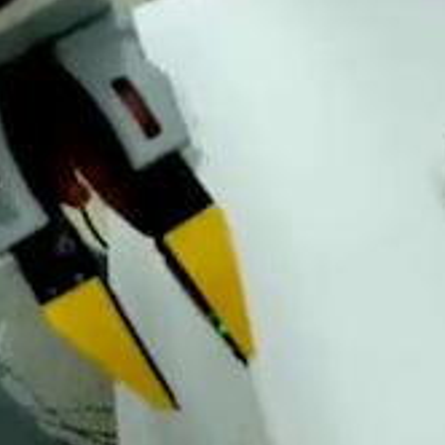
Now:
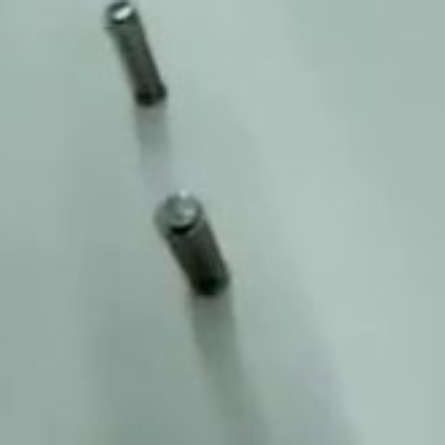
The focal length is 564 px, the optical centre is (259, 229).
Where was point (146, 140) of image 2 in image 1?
out of view
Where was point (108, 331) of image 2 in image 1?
out of view
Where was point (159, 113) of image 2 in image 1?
out of view
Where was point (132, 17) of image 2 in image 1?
out of view
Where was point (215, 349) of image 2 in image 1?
out of view
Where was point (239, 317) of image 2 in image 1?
out of view
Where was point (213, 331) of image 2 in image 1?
out of view
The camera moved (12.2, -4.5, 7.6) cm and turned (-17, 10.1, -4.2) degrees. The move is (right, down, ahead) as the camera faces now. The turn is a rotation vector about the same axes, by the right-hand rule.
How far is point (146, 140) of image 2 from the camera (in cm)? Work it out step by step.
Same point in image 1: out of view, so can't triangulate
Depth by eye ≈ 24.9 cm
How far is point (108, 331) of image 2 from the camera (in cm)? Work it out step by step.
Same point in image 1: out of view, so can't triangulate
Depth by eye ≈ 21.1 cm
